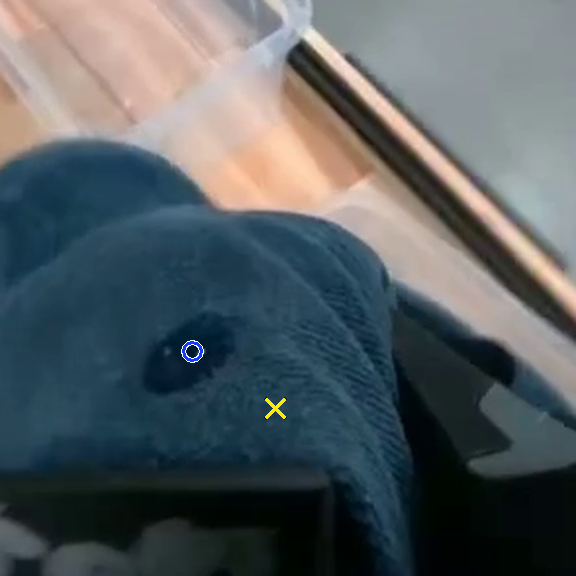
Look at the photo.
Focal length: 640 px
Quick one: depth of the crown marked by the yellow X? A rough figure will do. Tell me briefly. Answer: I'd say 68 mm.
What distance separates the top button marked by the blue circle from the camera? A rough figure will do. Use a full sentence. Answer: The camera is 76 mm from the top button marked by the blue circle.
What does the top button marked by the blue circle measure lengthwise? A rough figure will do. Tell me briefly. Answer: 12 mm, roughly.
